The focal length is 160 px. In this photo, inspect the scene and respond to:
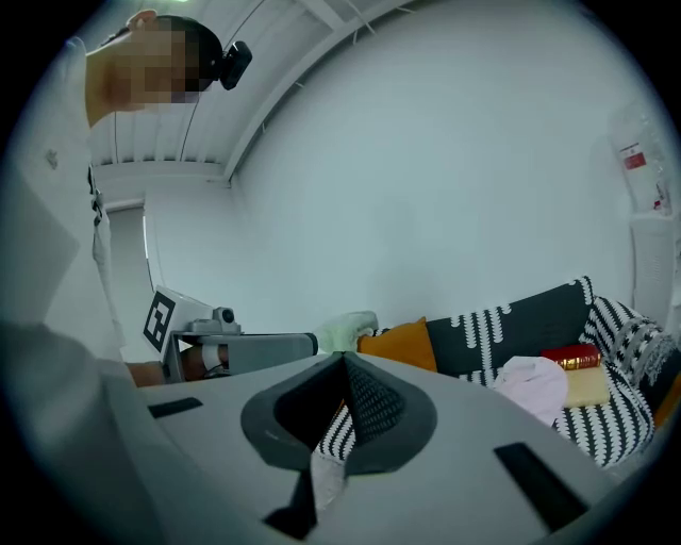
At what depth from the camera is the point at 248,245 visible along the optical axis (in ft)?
5.528

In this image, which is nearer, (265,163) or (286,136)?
(286,136)

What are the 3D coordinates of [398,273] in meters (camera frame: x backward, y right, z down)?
(-0.900, 0.324, 0.006)

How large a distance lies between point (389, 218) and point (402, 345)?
694mm

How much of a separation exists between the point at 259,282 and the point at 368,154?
1.621 meters

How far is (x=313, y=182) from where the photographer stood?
1110mm

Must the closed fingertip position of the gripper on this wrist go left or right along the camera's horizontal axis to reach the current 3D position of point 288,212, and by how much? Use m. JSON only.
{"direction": "left", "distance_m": 0.453}

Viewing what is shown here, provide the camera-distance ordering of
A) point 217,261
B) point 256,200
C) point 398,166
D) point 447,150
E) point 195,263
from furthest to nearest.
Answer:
point 256,200
point 217,261
point 195,263
point 398,166
point 447,150

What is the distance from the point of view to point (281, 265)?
1.464m

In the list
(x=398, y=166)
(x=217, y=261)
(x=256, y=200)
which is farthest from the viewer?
(x=256, y=200)

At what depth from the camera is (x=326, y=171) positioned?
3.391ft

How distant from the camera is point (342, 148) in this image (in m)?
0.933

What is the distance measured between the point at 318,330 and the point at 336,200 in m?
0.847

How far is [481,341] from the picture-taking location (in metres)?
0.619

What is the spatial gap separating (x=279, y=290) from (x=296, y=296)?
27.1cm

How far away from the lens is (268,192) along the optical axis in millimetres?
1405

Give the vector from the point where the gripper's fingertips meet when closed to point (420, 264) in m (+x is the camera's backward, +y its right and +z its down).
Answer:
(-0.716, 0.433, -0.094)

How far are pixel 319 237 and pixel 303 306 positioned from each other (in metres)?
0.622

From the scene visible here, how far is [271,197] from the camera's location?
4.557 feet

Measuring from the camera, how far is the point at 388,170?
2.654 feet

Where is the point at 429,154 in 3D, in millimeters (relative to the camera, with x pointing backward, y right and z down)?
(-665, 451, -609)

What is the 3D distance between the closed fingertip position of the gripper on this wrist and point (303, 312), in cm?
137.0

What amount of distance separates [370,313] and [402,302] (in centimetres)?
22.6

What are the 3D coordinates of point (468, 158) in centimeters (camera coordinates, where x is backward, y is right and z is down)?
(-56.3, 61.5, -55.6)

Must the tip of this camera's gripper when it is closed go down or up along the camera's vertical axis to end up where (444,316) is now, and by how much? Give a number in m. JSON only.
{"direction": "down", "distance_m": 0.196}

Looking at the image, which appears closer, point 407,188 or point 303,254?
point 407,188

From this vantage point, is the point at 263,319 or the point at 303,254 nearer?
the point at 303,254
